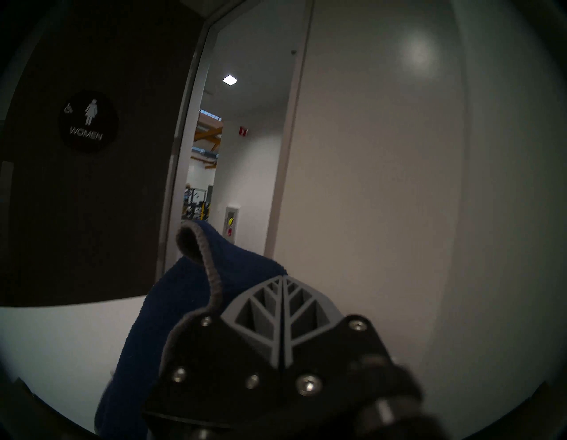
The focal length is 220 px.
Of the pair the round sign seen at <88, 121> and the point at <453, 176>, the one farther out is the round sign seen at <88, 121>.
